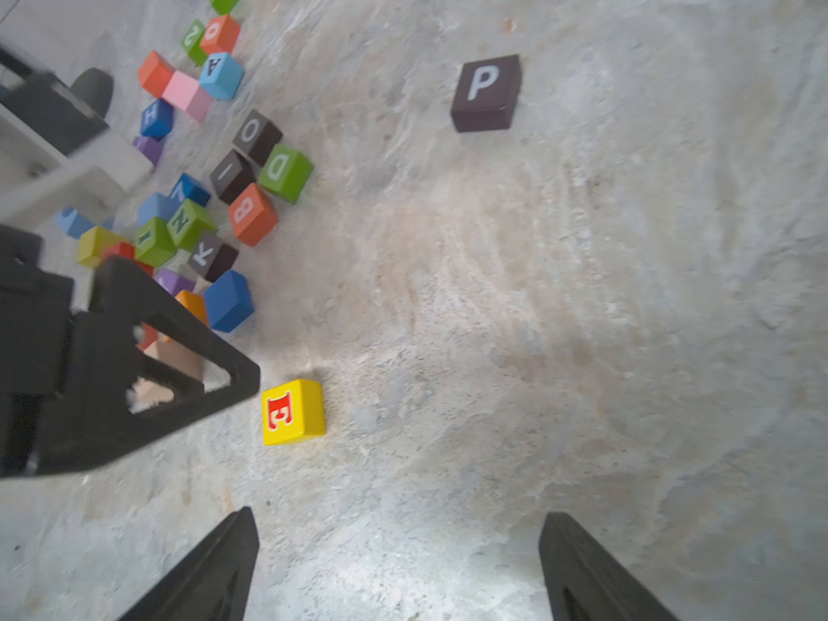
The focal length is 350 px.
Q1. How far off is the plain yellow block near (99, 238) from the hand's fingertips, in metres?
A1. Approximately 0.390m.

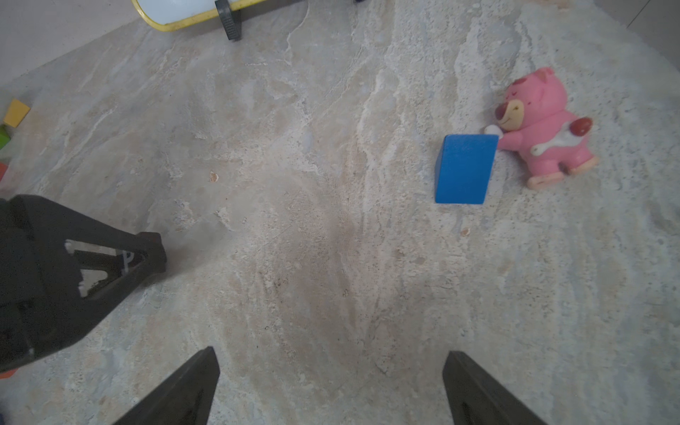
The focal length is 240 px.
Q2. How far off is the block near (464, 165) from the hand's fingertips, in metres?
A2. Approximately 0.134m.

